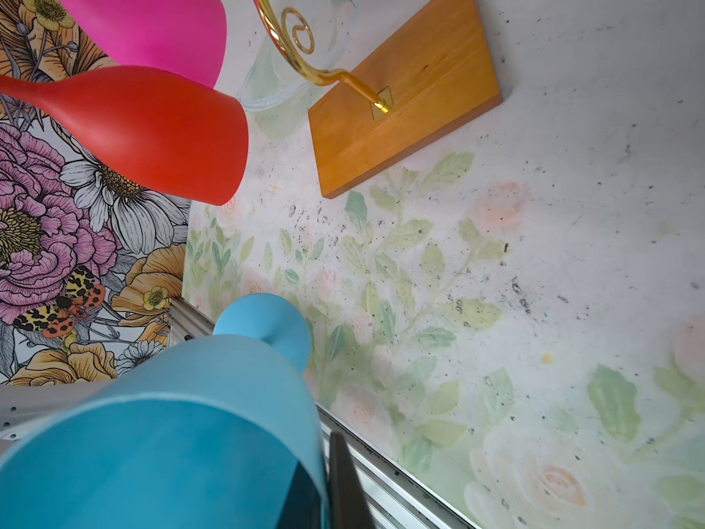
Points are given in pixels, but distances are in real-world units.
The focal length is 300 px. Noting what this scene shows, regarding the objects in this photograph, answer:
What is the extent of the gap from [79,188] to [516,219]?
75.4 cm

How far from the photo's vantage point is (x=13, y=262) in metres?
0.495

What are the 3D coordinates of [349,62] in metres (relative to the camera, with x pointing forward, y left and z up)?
(0.401, 0.006, 0.245)

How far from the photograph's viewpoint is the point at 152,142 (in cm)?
18.1

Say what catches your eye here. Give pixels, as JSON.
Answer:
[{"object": "wine glass", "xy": [166, 435]}]

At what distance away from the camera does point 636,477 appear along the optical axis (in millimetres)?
229

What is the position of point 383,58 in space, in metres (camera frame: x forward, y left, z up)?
(0.346, -0.032, 0.213)

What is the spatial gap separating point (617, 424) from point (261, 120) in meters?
0.572

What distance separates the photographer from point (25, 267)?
510 millimetres

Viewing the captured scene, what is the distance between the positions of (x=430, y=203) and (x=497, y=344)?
14.6cm

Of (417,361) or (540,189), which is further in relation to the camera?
(417,361)

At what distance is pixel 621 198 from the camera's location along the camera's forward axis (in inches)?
9.56

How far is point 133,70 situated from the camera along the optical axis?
0.594 feet

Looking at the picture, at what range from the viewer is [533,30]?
0.281 meters

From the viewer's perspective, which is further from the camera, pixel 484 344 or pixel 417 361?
pixel 417 361

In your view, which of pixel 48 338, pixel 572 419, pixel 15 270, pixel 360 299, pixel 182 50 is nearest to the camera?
pixel 182 50

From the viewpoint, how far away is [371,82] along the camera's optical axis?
0.354 metres

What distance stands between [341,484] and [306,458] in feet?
0.033
